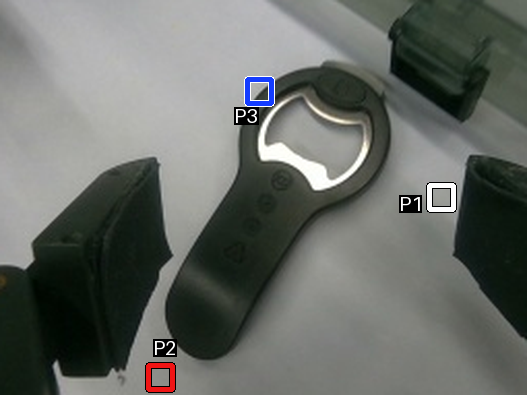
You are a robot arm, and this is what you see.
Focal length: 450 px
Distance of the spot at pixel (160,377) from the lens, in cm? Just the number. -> 14.3
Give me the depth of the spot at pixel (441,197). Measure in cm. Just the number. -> 12.8
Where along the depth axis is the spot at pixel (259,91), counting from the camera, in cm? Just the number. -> 15.3
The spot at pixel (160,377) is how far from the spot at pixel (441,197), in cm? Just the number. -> 10.3
